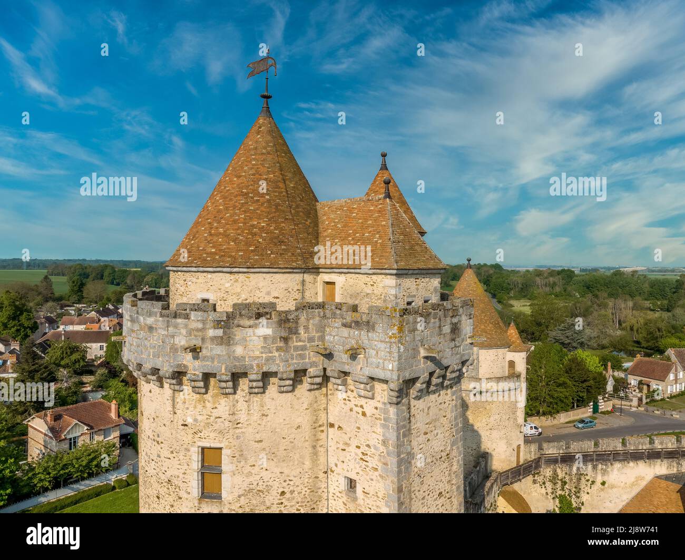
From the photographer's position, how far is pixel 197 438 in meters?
11.4

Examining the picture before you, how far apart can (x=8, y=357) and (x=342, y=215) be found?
72874 mm

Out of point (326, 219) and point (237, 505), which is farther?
point (326, 219)

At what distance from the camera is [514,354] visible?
83.9ft

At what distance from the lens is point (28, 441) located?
4191 cm

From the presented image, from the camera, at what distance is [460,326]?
12.6m

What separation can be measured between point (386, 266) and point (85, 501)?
129 ft

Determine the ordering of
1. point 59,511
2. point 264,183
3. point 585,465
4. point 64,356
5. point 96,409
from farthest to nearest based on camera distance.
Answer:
point 64,356 → point 96,409 → point 59,511 → point 585,465 → point 264,183

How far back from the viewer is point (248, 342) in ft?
35.4

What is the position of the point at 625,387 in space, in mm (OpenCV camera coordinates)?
(42440, 16138, 61250)

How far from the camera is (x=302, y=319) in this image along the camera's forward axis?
11180 mm

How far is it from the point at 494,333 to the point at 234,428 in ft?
59.6

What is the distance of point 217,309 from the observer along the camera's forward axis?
1196cm

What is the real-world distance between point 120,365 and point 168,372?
62297mm

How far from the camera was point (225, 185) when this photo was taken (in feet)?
43.8

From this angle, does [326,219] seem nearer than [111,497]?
Yes

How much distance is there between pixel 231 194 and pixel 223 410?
21.7 ft

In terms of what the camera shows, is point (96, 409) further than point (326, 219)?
Yes

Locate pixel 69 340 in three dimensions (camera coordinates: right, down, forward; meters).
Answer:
(-42.04, 9.32, 62.78)

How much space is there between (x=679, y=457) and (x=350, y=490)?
31190 mm

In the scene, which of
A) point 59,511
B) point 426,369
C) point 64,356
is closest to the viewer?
point 426,369

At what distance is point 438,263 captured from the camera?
1309 centimetres

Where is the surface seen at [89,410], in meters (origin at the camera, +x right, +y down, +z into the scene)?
(-27.27, 14.10, 44.03)
